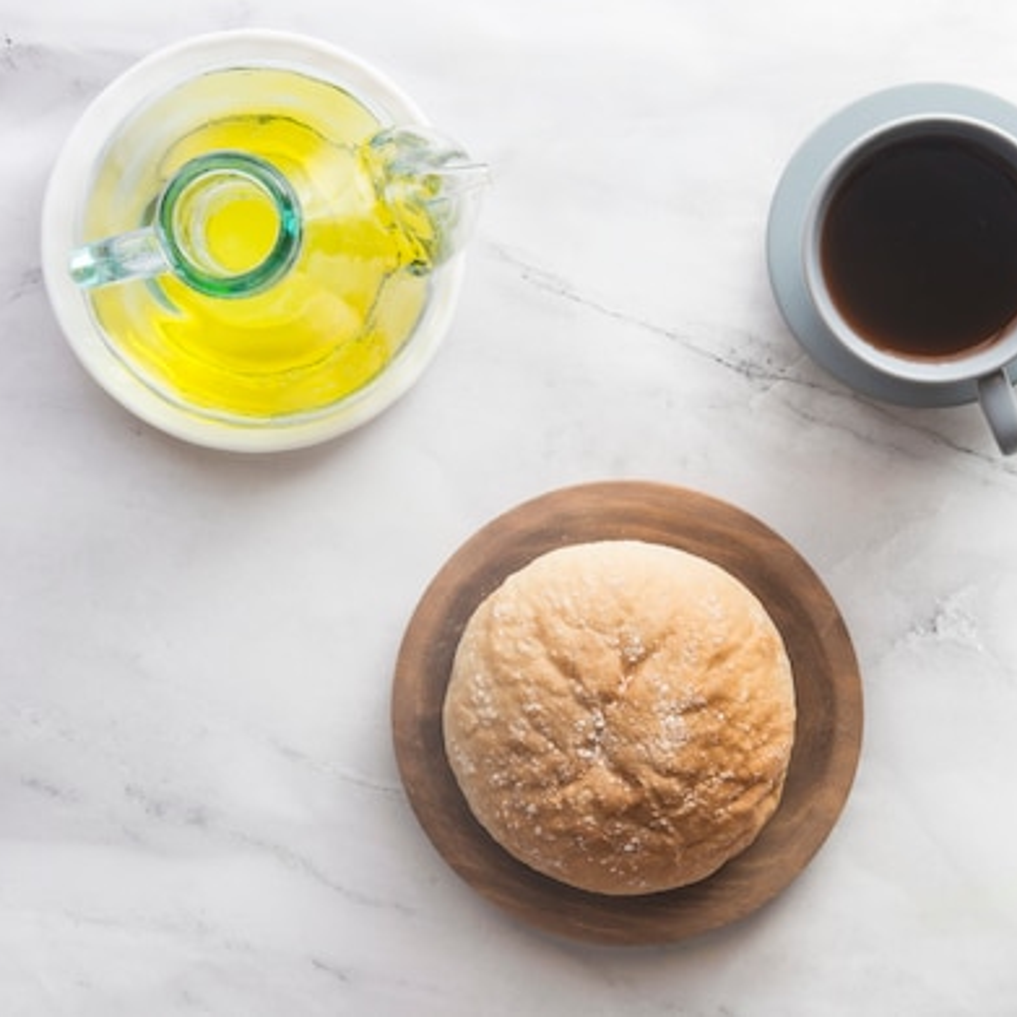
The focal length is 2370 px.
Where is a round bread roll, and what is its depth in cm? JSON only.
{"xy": [620, 716], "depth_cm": 82.0}
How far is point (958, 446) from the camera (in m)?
0.88
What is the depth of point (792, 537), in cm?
88.5
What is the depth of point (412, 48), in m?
0.88
